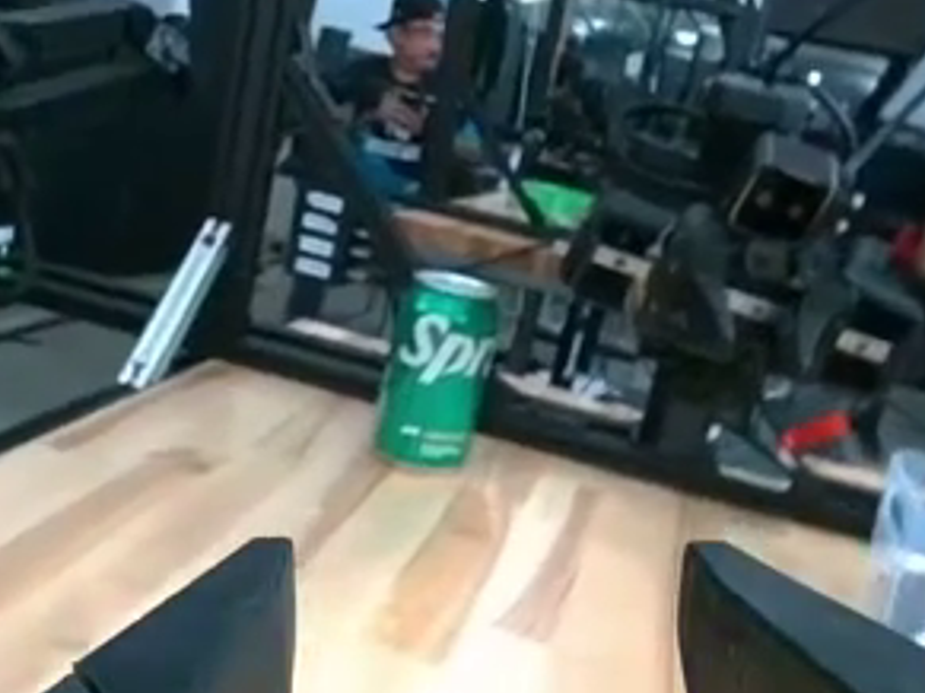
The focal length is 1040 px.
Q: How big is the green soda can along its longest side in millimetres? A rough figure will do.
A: 124 mm
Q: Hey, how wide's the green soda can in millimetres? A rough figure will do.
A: 60 mm
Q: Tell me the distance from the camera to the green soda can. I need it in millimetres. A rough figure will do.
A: 634 mm
